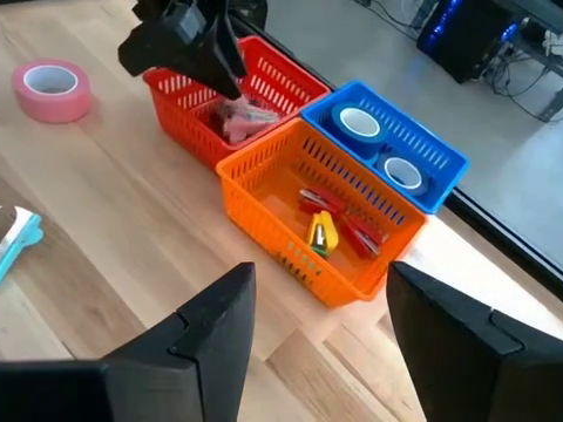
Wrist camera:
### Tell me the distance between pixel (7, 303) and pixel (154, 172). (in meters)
about 0.148 m

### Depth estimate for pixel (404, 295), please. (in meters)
about 0.092 m

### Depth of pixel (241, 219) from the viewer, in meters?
about 0.319 m

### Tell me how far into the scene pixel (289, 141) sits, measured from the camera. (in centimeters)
about 36.1 cm

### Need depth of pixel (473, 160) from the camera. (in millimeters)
about 2058 mm

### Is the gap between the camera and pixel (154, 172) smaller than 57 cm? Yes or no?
yes

